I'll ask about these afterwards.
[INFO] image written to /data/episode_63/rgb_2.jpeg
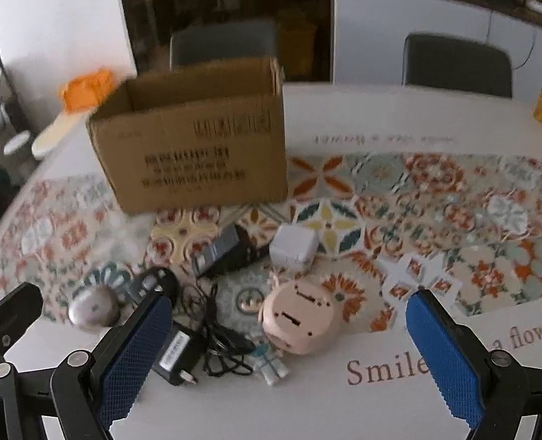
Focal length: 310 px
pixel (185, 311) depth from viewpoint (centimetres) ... 30
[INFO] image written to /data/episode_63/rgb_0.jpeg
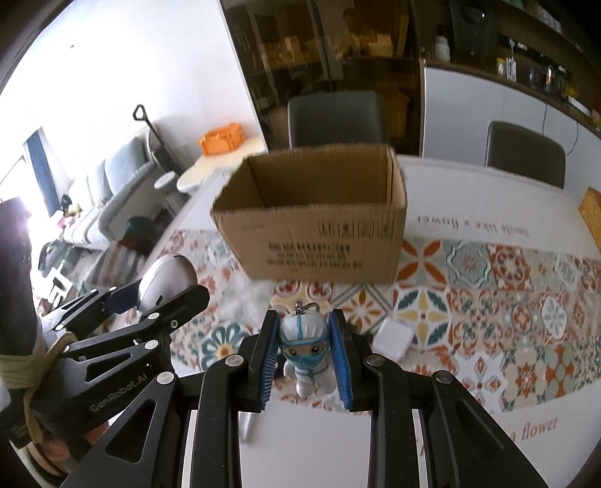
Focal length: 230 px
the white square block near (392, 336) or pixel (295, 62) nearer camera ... white square block near (392, 336)
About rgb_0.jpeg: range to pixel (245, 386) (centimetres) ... 7
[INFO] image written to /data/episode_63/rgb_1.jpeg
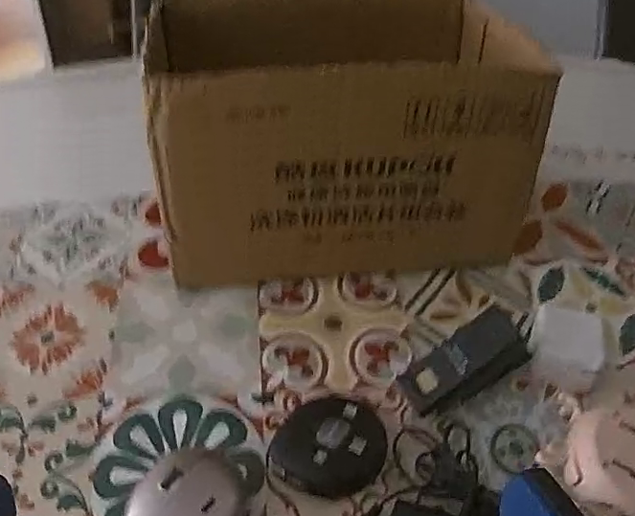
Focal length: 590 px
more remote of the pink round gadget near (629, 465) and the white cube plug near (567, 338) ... white cube plug
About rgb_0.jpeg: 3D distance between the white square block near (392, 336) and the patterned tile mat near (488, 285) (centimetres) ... 20
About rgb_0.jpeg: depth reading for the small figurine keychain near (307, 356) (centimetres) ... 10
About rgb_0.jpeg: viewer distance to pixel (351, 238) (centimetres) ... 25
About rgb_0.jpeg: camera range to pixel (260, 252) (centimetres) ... 31
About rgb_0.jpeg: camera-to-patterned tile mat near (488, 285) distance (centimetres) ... 28
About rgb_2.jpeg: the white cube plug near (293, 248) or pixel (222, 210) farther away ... pixel (222, 210)
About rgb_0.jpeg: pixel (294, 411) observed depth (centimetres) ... 24
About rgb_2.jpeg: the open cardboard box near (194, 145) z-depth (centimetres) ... 33
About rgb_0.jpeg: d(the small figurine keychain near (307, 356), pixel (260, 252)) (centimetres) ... 22
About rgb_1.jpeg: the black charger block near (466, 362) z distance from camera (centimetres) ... 29
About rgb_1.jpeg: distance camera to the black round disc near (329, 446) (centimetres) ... 27
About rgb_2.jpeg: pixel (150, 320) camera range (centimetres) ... 10
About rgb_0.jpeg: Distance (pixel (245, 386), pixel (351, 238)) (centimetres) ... 21
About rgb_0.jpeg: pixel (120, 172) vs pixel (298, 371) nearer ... pixel (298, 371)
